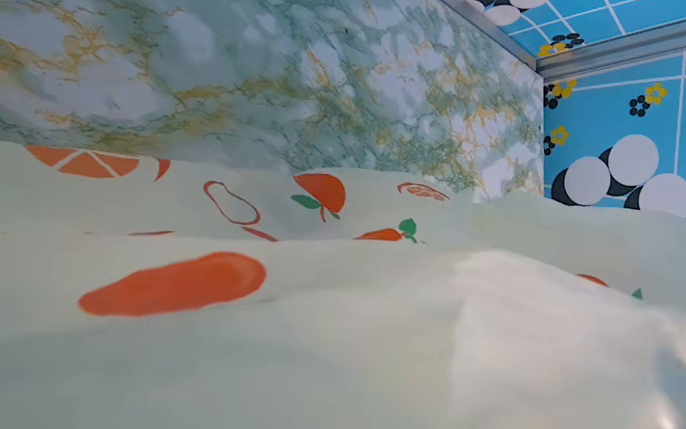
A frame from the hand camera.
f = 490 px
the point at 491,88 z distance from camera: 0.656 meters
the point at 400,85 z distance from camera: 0.519 meters
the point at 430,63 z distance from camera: 0.556 meters
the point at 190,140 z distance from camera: 0.361 meters
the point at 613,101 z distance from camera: 0.743 meters
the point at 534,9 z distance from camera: 0.661 meters
